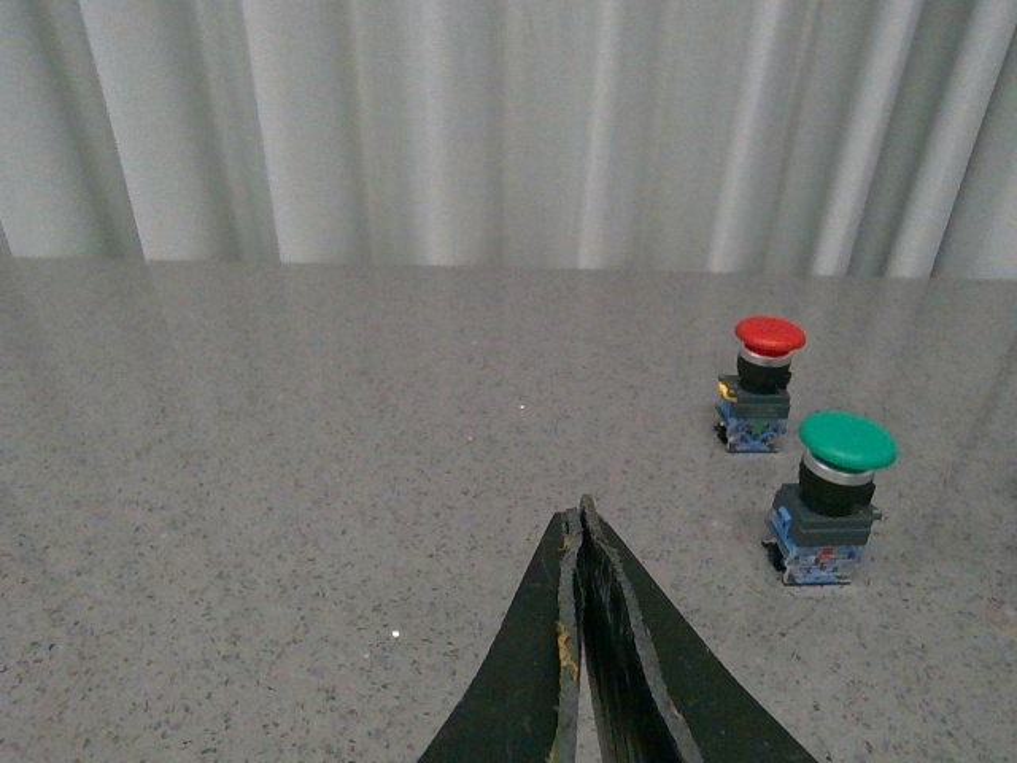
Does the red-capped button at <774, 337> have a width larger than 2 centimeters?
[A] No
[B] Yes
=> B
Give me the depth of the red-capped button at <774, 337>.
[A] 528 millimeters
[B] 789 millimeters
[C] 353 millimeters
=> C
